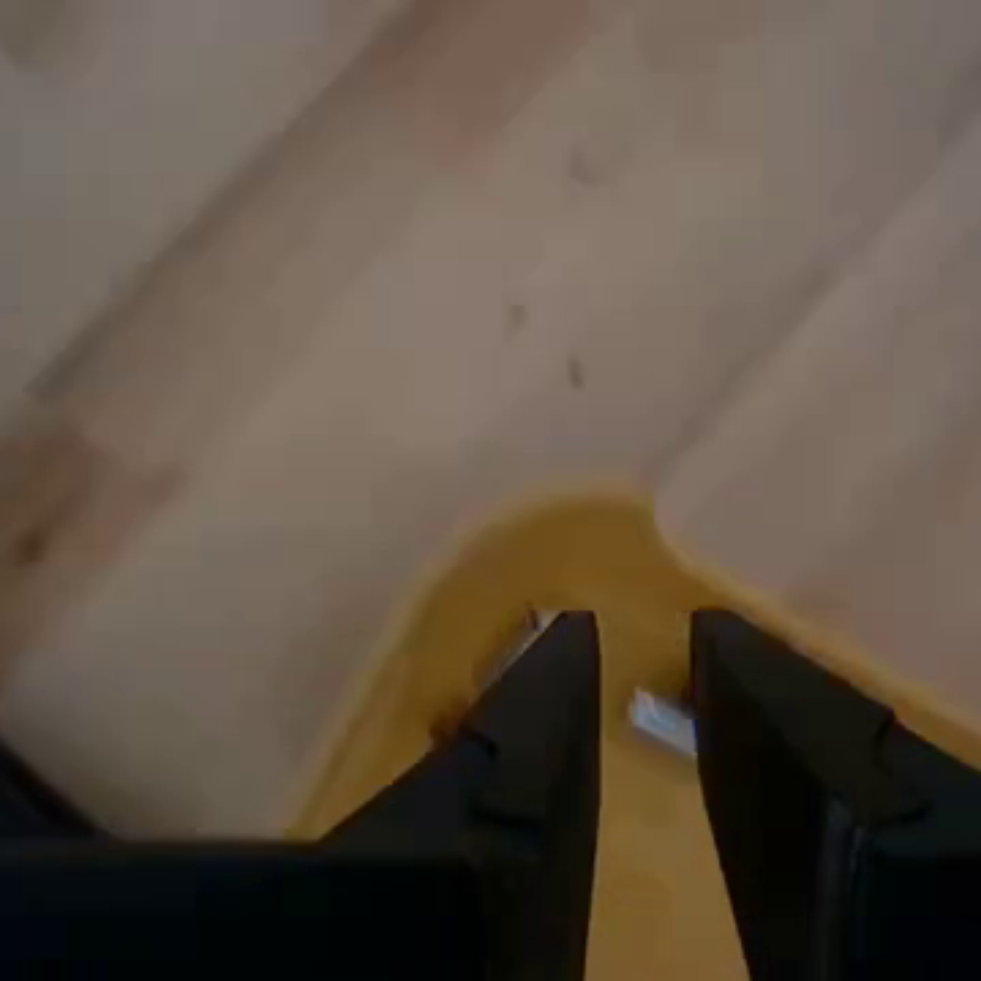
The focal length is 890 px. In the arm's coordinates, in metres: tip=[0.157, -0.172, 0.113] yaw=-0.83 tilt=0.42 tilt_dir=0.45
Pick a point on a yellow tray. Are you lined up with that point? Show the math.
Yellow tray: at (565, 557)
Where the gripper would land: (533, 598)
Gap right in the image ≈ 0.009 m
Gap up in the image ≈ 0.011 m
Image right, in the arm's axes = (cos(yaw), sin(yaw)) = (cos(-0.83), sin(-0.83)) = (0.675, -0.738)
Image up, in the arm's axes = (-sin(yaw), cos(yaw)) = (0.738, 0.675)
Move = gap right × image right + gap up × image up = 0.009 × (0.675, -0.738) + 0.011 × (0.738, 0.675) = (0.014, 0.001) m
New position = tip + move = (0.157, -0.172) + (0.014, 0.001) = (0.171, -0.171) m
Distance to move = √(0.014² + 0.001²) = 0.014 m
Lined up (within 0.02 m)? 0.014 < 0.02, so yes
